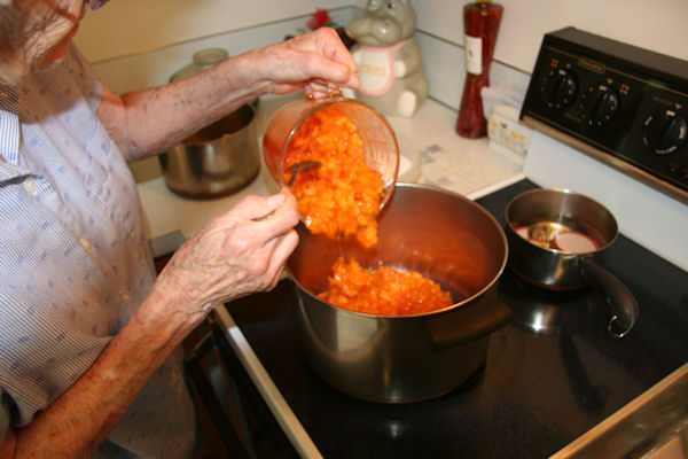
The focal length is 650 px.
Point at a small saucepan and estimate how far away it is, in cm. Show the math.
Location: (568, 248)
Edge pixels: (517, 195), (635, 319)
Span in pixels = √((635 - 517)² + (319 - 195)²) = 171 px
True span ≈ 23.6 cm
Depth = focal length · true span / span in pixels = 650 · 23.6 / 171 = 89.7 cm
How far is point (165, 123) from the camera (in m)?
0.896
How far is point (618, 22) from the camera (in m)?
0.917
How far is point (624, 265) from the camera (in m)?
0.918
